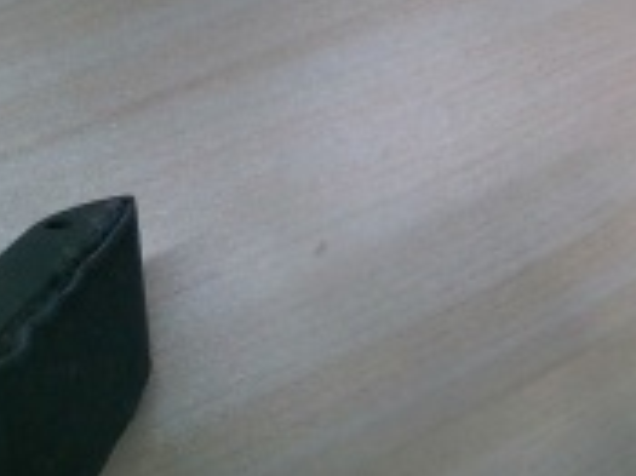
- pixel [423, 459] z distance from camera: 4 inches
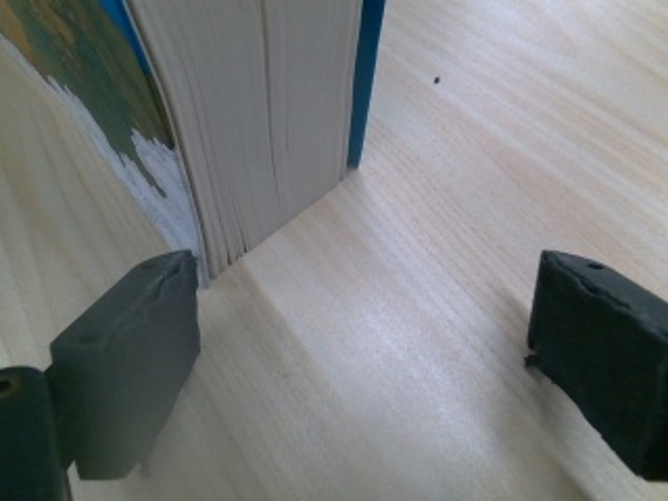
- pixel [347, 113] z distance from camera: 4 inches
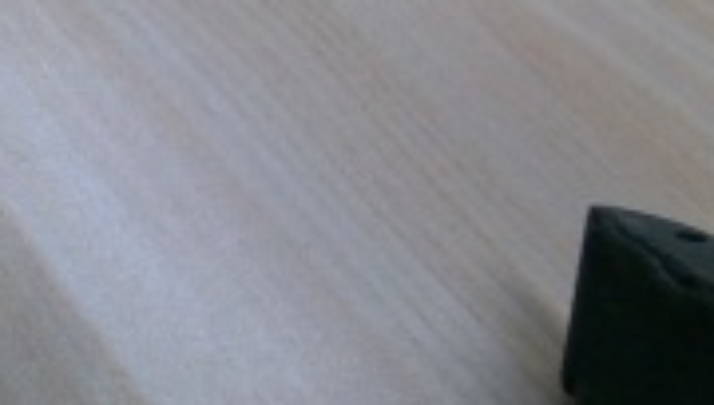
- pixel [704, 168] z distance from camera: 5 inches
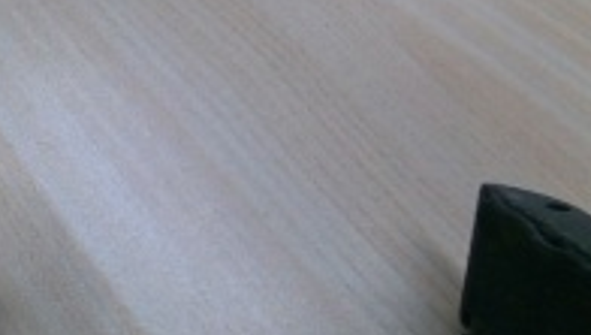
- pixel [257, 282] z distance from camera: 4 inches
